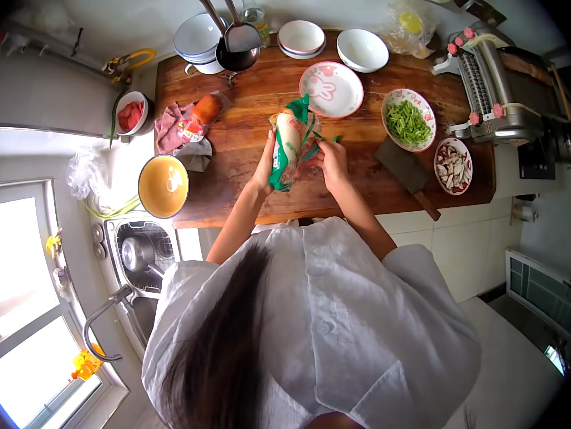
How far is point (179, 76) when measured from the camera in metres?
0.531

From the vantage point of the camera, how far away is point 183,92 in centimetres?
54.5

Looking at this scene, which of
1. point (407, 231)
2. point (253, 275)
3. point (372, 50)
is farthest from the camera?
point (407, 231)

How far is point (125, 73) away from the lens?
0.470 m

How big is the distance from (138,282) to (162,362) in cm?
76.5

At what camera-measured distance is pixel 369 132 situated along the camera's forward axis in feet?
1.806

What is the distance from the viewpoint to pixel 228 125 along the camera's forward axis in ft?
1.852

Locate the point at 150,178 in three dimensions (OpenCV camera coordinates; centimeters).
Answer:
(-37.9, -10.1, 52.8)

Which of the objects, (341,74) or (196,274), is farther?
(341,74)

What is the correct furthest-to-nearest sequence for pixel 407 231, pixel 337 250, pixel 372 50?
pixel 407 231
pixel 372 50
pixel 337 250

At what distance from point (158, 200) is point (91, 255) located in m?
0.512

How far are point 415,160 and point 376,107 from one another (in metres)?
0.194

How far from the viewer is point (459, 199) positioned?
22.64 inches

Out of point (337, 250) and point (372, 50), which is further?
point (372, 50)

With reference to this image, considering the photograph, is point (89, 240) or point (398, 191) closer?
point (398, 191)

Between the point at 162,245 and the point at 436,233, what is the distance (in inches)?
70.27

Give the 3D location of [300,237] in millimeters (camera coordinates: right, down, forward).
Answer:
(22, 35, 331)

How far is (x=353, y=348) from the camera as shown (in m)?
0.155

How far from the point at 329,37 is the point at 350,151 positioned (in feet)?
1.179

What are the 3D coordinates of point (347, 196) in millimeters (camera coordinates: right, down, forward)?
(112, -32, 381)

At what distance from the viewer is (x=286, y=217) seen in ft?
1.949

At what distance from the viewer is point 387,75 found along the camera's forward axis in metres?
0.526

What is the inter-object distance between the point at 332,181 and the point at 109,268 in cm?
92.8
